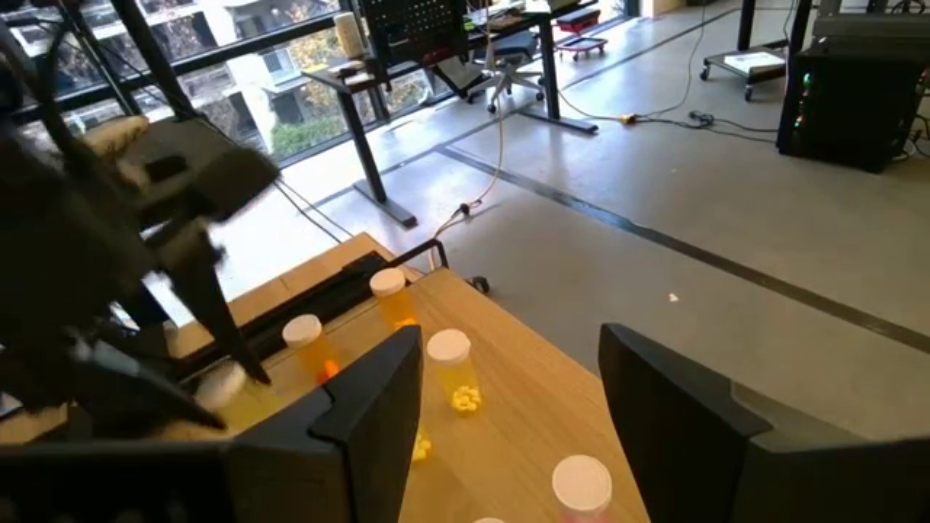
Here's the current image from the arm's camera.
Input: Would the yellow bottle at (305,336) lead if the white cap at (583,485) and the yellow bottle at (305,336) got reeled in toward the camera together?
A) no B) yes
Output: A)
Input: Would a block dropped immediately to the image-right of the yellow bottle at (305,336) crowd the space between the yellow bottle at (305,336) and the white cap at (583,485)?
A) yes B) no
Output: A)
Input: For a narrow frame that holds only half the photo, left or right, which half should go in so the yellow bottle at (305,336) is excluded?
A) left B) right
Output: B)
